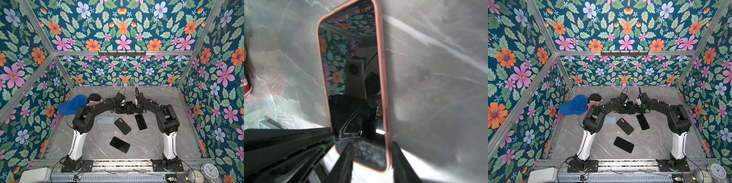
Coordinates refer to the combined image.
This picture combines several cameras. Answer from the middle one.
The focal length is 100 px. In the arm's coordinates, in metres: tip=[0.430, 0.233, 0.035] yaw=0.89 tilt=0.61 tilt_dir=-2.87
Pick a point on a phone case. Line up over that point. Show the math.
Phone case: at (383, 71)
Going straight down, the gripper lands at: (369, 146)
Error right in the picture ≈ 0.010 m
Error up in the picture ≈ 0.064 m
Picture right, in the arm's axes = (cos(yaw), sin(yaw)) = (cos(0.89), sin(0.89)) = (0.629, 0.777)
Picture up, in the arm's axes = (-sin(yaw), cos(yaw)) = (-0.777, 0.629)
Move = error right * picture right + error up * picture up = 0.010 * (0.629, 0.777) + 0.064 * (-0.777, 0.629) = (-0.043, 0.048) m
New position = tip + move = (0.430, 0.233) + (-0.043, 0.048) = (0.387, 0.281) m
Distance to move = sqrt((-0.043)^2 + 0.048^2) = 0.064 m
Lined up to begin with (within 0.02 m)? 0.064 >= 0.02, so no
